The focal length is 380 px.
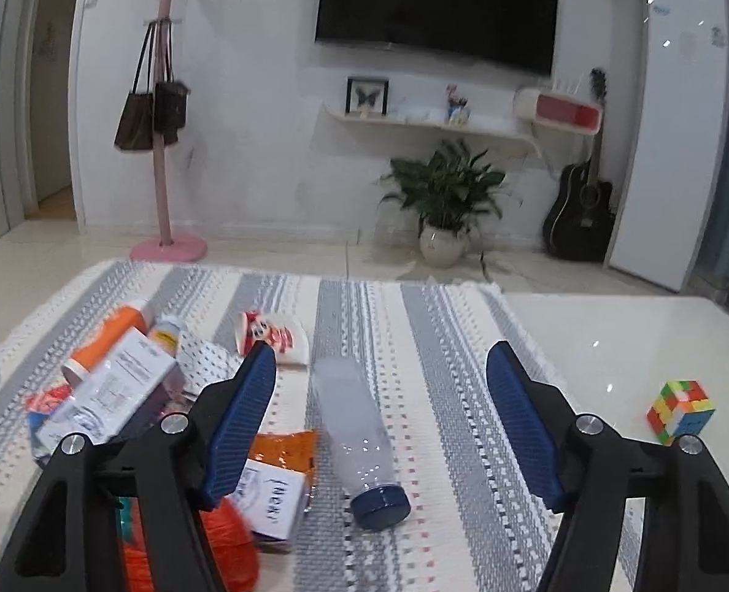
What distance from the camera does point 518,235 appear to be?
5.940 ft

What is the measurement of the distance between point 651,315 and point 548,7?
1.51 metres

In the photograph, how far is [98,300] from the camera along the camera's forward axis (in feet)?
1.43

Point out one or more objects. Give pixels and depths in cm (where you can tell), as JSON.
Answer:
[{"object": "blue cap", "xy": [380, 508], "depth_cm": 22.1}, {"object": "coat stand", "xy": [162, 190], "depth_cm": 136.9}, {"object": "guitar", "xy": [585, 214], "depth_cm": 165.0}, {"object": "small paper cup", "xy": [275, 340]}, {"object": "plant", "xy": [443, 208], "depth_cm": 139.0}]

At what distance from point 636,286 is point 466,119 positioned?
1.20 meters

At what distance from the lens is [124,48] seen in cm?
121.5

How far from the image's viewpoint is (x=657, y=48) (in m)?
1.07

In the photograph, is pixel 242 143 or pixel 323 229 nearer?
pixel 242 143

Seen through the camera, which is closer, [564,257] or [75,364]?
[75,364]

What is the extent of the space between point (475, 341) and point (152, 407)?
0.37m

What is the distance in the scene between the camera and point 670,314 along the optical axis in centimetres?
54.4

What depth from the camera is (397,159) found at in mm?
1475

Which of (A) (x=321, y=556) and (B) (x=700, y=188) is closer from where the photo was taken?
(A) (x=321, y=556)

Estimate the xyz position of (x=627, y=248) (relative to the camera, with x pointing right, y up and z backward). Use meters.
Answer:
(1.318, 0.209, -1.561)

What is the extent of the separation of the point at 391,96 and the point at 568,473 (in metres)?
1.65

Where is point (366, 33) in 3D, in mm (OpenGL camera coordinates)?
(-5, 1045, -1255)

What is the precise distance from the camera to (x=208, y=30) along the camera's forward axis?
1244mm

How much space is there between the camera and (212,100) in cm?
140.7
